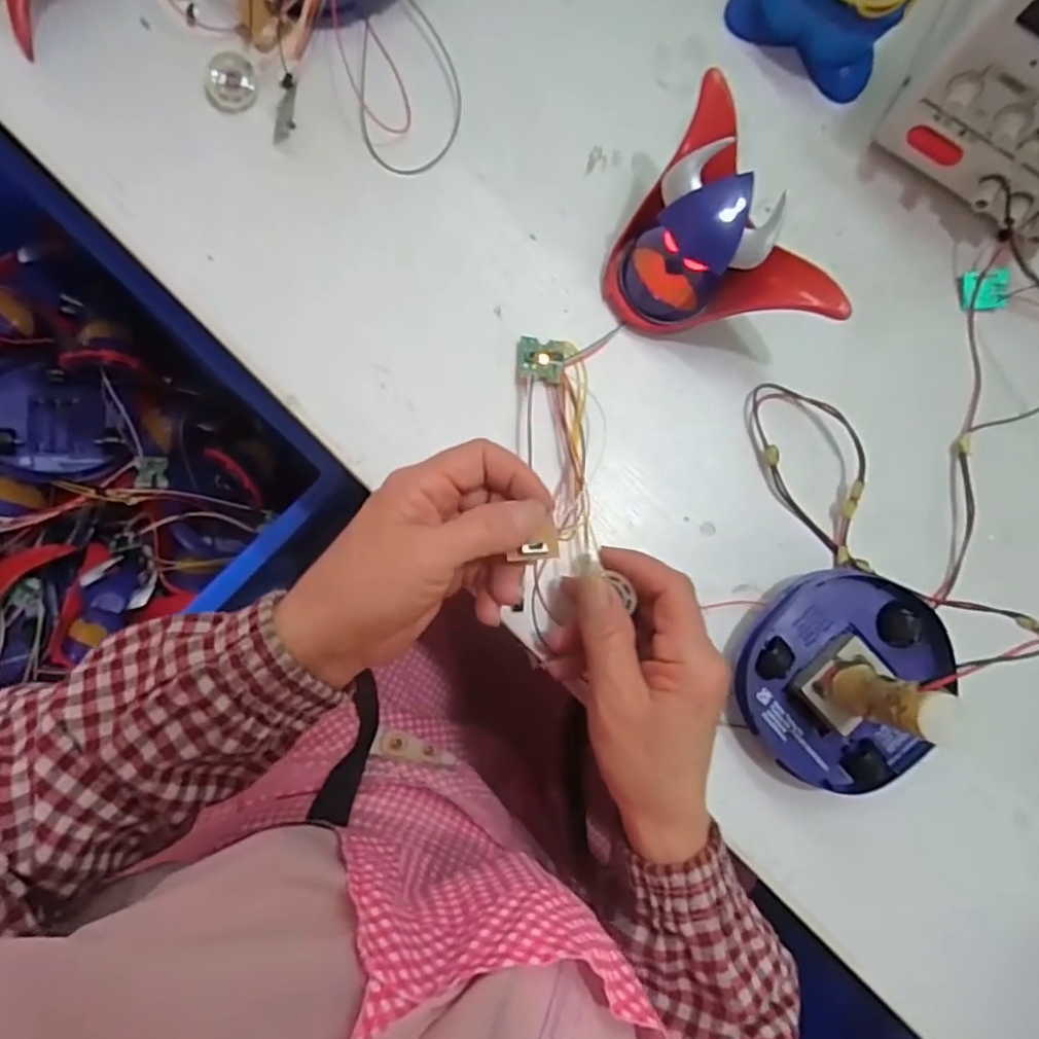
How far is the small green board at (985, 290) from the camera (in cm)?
39.6
